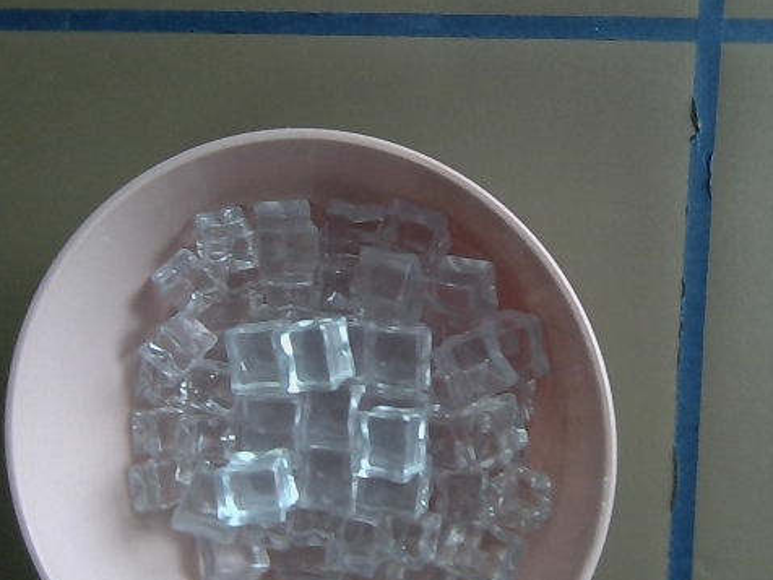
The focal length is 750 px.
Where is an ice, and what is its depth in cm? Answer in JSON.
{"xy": [228, 566], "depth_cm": 29.7}
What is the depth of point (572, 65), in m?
0.326
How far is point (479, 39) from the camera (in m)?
0.329
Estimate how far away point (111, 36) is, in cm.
34.7
